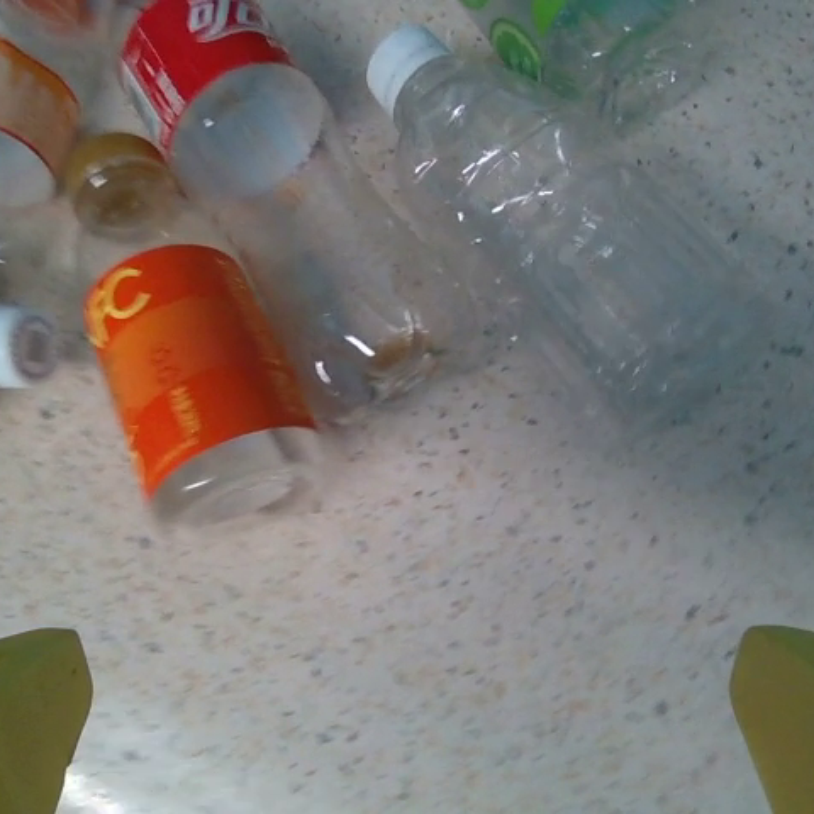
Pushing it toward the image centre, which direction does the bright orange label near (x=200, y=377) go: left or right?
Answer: right
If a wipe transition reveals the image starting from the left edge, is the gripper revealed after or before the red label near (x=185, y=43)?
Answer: after
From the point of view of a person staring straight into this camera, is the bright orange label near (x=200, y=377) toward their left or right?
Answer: right
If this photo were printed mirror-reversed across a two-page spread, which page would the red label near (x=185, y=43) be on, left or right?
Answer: right
